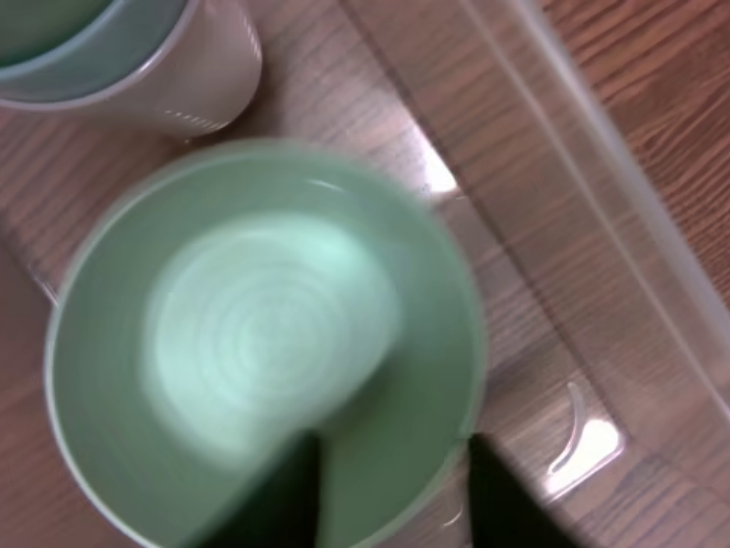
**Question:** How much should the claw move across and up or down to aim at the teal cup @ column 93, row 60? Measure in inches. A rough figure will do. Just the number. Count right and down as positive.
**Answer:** -2, -3

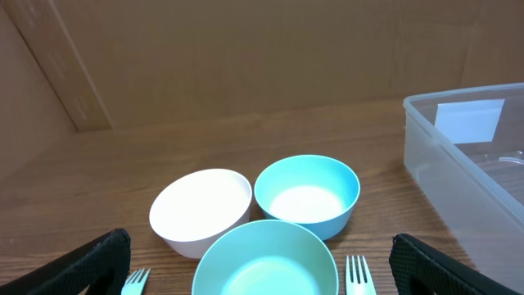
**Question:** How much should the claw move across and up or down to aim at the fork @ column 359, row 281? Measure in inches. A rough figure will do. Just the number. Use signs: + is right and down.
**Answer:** 4, 6

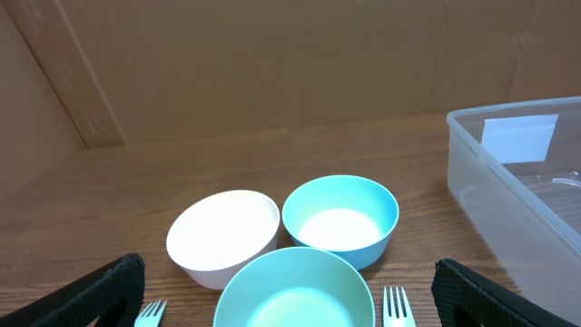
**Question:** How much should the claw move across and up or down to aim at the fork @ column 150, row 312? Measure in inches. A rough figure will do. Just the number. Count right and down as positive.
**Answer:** -5, 7

